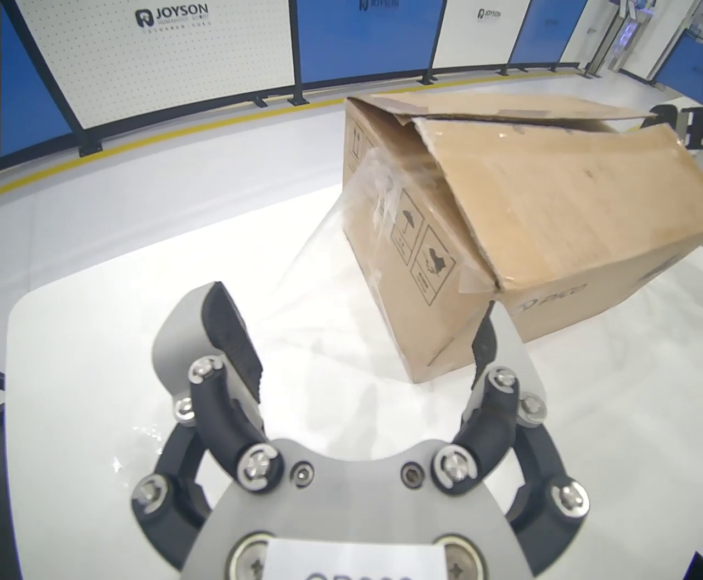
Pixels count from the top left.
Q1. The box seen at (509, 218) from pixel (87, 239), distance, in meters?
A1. The distance is about 1.637 m.

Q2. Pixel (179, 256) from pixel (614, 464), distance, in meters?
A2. The distance is about 0.523 m.

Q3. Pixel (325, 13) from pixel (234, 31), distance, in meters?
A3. The distance is about 0.672 m.

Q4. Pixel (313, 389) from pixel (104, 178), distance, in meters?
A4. The distance is about 1.881 m.

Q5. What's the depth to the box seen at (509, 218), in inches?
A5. It's 5.6 in away.

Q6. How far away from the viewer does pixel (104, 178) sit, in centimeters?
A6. 135.2 cm or so.

